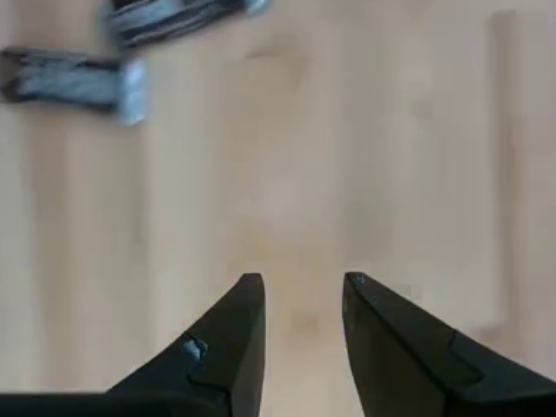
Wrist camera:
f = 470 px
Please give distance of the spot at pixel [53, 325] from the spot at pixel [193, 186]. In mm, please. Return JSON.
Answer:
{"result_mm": 110}
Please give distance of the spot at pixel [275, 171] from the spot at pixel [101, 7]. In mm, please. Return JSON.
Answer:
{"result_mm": 130}
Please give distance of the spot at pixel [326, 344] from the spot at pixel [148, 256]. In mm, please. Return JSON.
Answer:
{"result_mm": 104}
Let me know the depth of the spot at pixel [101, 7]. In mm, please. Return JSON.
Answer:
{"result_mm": 253}
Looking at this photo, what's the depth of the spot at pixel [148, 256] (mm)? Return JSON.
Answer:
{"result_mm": 250}
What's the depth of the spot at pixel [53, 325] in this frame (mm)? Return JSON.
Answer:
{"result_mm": 255}
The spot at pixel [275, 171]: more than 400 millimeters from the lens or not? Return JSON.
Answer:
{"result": false}
